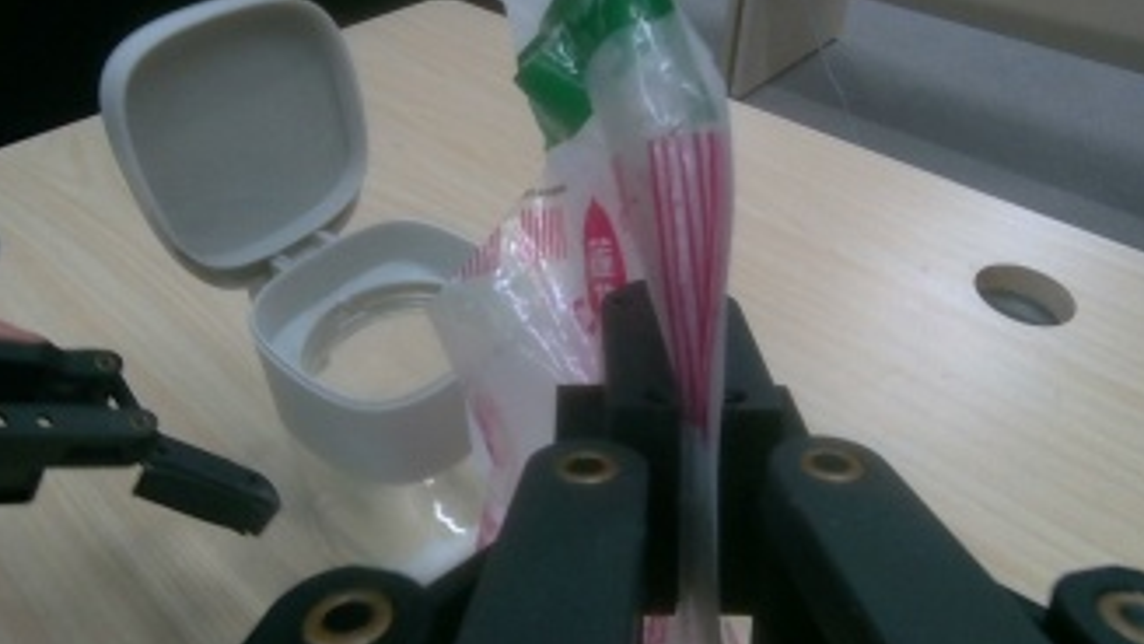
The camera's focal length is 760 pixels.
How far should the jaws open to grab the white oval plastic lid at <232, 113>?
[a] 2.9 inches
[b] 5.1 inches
[a] 2.9 inches
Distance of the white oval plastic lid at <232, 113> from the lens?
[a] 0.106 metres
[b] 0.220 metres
[b] 0.220 metres
